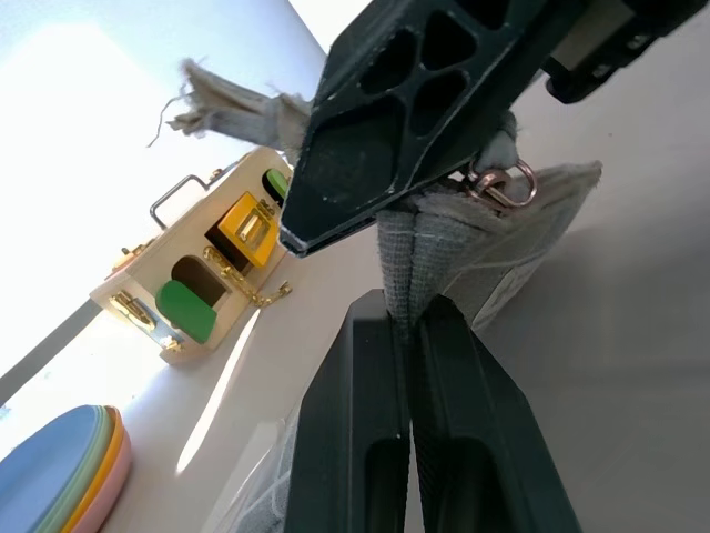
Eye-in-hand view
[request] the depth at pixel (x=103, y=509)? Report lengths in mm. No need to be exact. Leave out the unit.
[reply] 340
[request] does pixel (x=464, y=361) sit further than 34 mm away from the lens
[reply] Yep
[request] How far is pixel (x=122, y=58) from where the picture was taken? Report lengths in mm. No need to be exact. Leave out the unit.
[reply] 863
